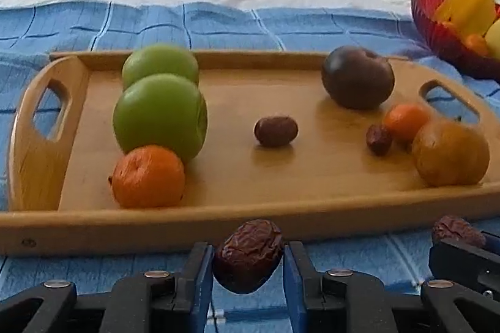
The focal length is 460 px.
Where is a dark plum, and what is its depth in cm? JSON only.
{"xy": [357, 77], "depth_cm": 36.7}
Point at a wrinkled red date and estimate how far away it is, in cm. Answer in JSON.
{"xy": [250, 254], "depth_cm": 14.5}
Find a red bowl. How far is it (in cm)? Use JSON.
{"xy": [455, 51], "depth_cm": 52.1}
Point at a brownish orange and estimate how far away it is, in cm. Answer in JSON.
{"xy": [450, 152], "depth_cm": 26.2}
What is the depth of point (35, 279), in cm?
19.8
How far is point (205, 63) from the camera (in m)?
0.427
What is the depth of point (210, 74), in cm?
41.8
